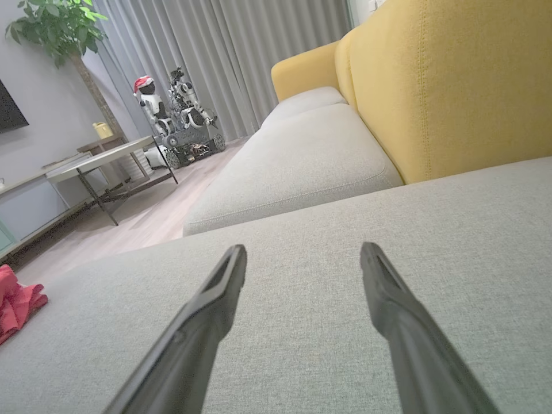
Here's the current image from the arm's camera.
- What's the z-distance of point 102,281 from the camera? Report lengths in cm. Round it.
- Somewhere near 48 centimeters.
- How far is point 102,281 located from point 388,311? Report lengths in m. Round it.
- It's about 0.53 meters.
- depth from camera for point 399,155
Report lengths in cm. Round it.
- Its depth is about 64 centimeters.
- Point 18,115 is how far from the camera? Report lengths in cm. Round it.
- 255 centimeters.
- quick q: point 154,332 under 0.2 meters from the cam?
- No.
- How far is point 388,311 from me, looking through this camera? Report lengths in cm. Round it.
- Point 388,311 sits about 8 centimeters away.
